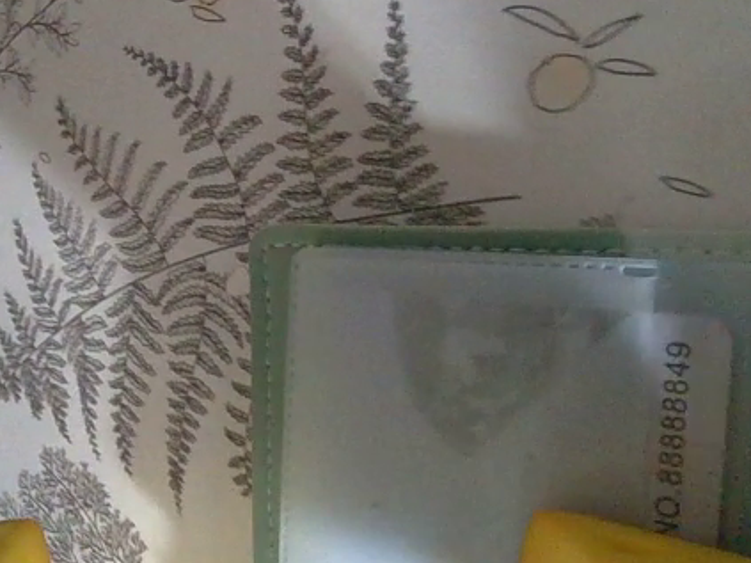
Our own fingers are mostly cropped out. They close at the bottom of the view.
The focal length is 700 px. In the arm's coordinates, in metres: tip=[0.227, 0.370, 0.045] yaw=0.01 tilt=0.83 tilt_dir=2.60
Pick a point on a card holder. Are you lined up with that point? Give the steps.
Card holder: at (457, 379)
Going straight down, the gripper lands at: (374, 513)
Offset right in the image ≈ 0.014 m
Offset up in the image ≈ 0.022 m
Image right, in the arm's axes = (cos(yaw), sin(yaw)) = (cos(0.01), sin(0.01)) = (1.000, 0.010)
Image up, in the arm's axes = (-sin(yaw), cos(yaw)) = (-0.010, 1.000)
Move = offset right * image right + offset up * image up = 0.014 * (1.000, 0.010) + 0.022 * (-0.010, 1.000) = (0.014, 0.022) m
Target = tip + move = (0.227, 0.370) + (0.014, 0.022) = (0.241, 0.392) m
Distance to move = sqrt(0.014^2 + 0.022^2) = 0.026 m
Lined up (within 0.02 m)? 0.026 >= 0.02, so no
